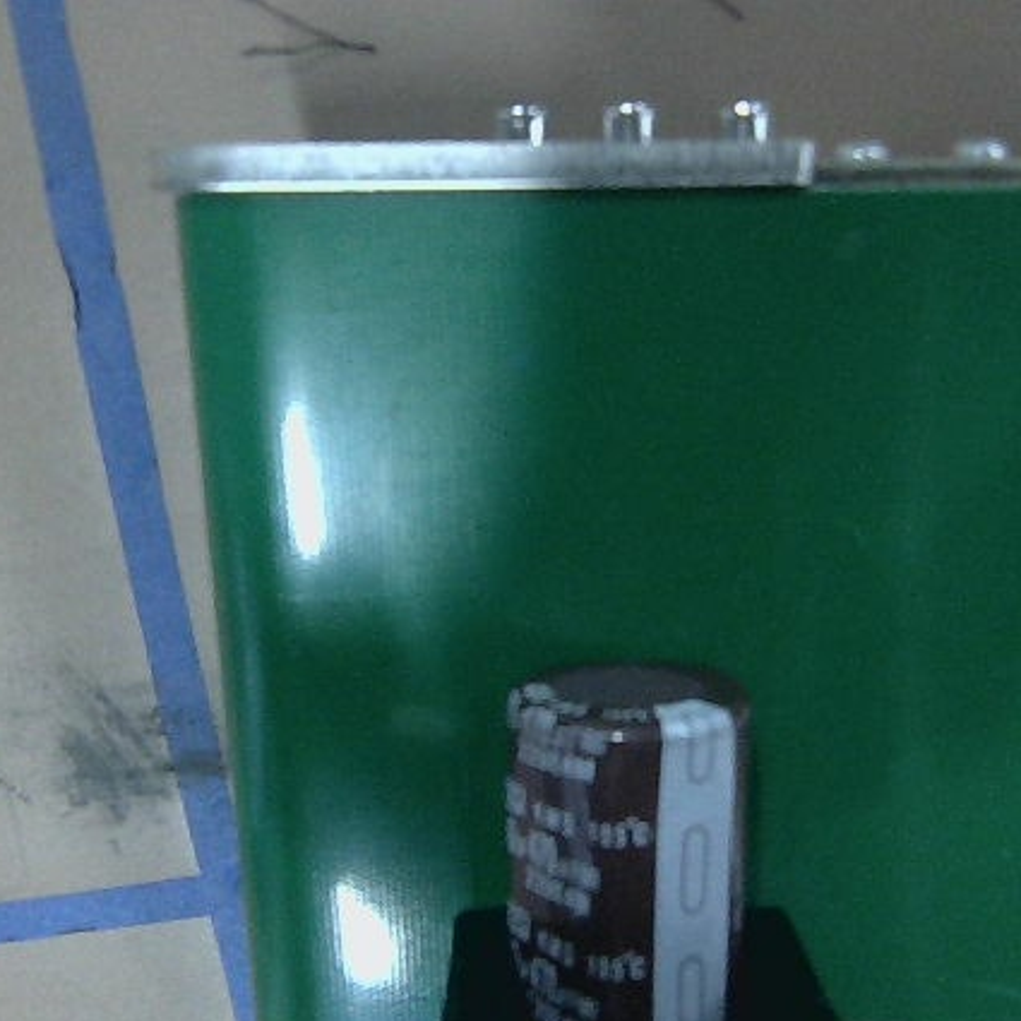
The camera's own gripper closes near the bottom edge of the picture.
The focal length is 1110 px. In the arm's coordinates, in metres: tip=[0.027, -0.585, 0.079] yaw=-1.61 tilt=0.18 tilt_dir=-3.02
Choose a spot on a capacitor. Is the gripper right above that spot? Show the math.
Capacitor: at (623, 899)
Going straight down, the gripper lands at: (618, 976)
Offset right in the image ≈ -0.002 m
Offset up in the image ≈ 0.027 m
Image right, in the arm's axes = (cos(yaw), sin(yaw)) = (cos(-1.61), sin(-1.61)) = (-0.039, -0.999)
Image up, in the arm's axes = (-sin(yaw), cos(yaw)) = (0.999, -0.039)
Move = offset right * image right + offset up * image up = -0.002 * (-0.039, -0.999) + 0.027 * (0.999, -0.039) = (0.027, 0.001) m
Target = tip + move = (0.027, -0.585) + (0.027, 0.001) = (0.054, -0.584) m
Distance to move = sqrt(0.027^2 + 0.001^2) = 0.027 m
Lined up (within 0.02 m)? 0.027 >= 0.02, so no
